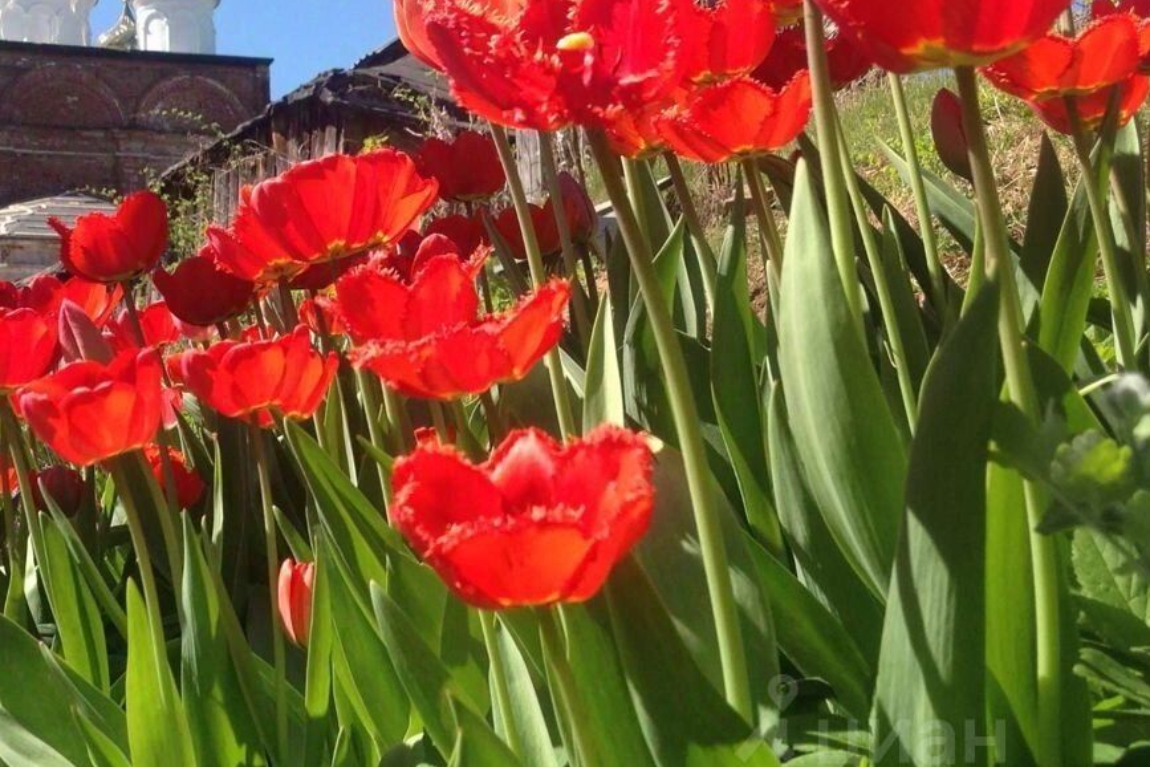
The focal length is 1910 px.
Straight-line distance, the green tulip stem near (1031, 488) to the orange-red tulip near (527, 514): 0.208 m.
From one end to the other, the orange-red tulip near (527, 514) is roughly 0.104 m.
